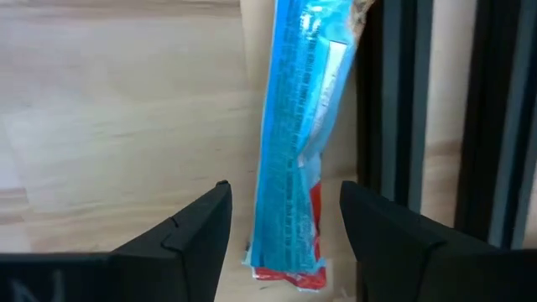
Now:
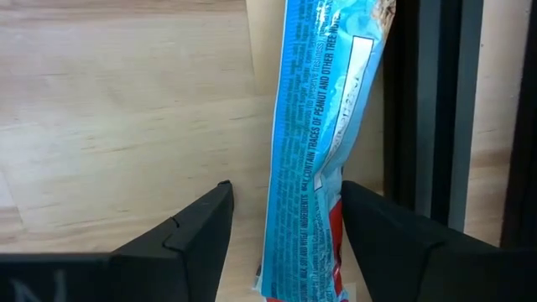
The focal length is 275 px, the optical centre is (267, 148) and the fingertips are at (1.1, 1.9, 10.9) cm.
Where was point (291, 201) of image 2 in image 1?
[278, 178]
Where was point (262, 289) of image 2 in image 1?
[251, 260]
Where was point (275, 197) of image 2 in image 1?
[264, 175]
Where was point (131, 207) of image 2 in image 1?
[132, 189]
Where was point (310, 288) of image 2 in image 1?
[293, 255]
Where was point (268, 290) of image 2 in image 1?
[257, 259]
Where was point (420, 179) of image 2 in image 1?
[385, 164]
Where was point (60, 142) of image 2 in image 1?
[67, 128]
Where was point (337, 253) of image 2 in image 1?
[317, 224]
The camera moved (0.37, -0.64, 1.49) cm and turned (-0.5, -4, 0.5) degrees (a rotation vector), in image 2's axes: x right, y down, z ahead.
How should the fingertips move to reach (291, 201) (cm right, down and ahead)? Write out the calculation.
Same point in image 1: (278, 178)
Lens distortion: small
Without the rotation = (278, 178) rotated by (0.5, 4, -0.5) degrees = (298, 176)
Disparity in y = 176 − 201 = -25 px
Pixels from centre = 176 − 148 = 28 px
Depth = (focal length × move down − pixels from centre × move ahead) / disparity = (275 × (-0.64) − 28 × 1.49) / (-25) = (-176 − 41.72) / (-25) = -217.72 / (-25) = 8.7 cm
Right of the camera = (x − centre x) × depth / focal length = (291 − 267) × 8.7 / 275 = 0.8 cm
Down from the camera = (y − centre y) × depth / focal length = (201 − 148) × 8.7 / 275 = 1.7 cm
From the fingertips = (right, down, depth) − fingertips = (0.8, 1.7, 8.7) − (1.1, 1.9, 10.9) = (-0.3, -0.2, -2.2) cm
Would closing now pinch that exact spot? yes
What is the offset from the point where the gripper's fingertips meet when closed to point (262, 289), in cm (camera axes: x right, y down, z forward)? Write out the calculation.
Same point in image 1: (251, 260)
Lens distortion: small
Without the rotation = (251, 260) rotated by (0.5, 4, -0.5) degrees = (271, 257)
Disparity in y = 257 − 289 = -32 px
Pixels from centre = 257 − 148 = 109 px
Depth = (focal length × move down − pixels from centre × move ahead) / disparity = (275 × (-0.64) − 109 × 1.49) / (-32) = (-176 − 162.41) / (-32) = -338.41 / (-32) = 10.6 cm
Right of the camera = (x − centre x) × depth / focal length = (262 − 267) × 10.6 / 275 = -0.2 cm
Down from the camera = (y − centre y) × depth / focal length = (289 − 148) × 10.6 / 275 = 5.4 cm
From the fingertips = (right, down, depth) − fingertips = (-0.2, 5.4, 10.6) − (1.1, 1.9, 10.9) = (-1.3, 3.5, -0.3) cm
Would closing now pinch that exact spot? no
